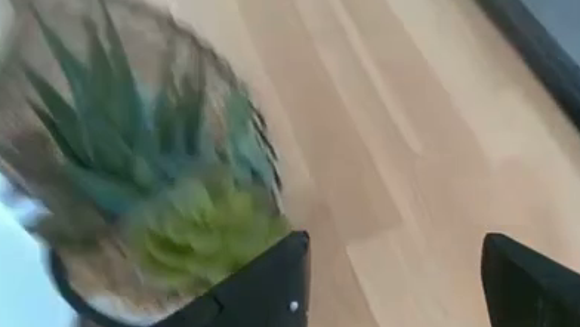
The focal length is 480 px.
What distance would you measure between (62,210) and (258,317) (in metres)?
0.161

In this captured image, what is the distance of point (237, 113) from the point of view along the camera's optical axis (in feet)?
1.180

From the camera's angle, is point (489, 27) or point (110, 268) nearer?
point (110, 268)

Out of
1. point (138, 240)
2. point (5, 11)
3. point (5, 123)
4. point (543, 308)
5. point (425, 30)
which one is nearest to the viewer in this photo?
point (543, 308)

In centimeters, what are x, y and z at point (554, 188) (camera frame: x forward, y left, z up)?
(35.5, -20.9, -2.0)

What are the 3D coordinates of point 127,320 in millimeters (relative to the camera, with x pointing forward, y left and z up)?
(207, 66, -65)

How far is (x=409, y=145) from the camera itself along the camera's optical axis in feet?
1.198

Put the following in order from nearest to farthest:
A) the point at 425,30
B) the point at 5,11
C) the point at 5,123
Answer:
the point at 5,123
the point at 5,11
the point at 425,30

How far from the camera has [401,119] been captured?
38.1cm

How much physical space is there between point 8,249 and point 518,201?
328 millimetres

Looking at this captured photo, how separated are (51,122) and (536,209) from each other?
12.49 inches

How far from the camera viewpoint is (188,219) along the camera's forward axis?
0.691 feet

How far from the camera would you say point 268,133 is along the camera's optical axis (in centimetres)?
35.6

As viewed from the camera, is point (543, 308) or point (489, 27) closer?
point (543, 308)

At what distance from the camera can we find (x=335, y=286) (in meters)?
0.294

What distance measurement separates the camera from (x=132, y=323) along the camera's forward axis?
0.206 meters

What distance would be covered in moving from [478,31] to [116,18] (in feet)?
1.071

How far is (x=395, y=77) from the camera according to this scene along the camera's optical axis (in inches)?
16.04

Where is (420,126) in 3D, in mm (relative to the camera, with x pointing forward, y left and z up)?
(378, -106, 30)

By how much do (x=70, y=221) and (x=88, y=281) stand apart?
0.089ft

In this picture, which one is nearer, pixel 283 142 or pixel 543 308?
pixel 543 308

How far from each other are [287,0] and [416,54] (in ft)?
0.417

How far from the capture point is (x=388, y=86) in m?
0.400
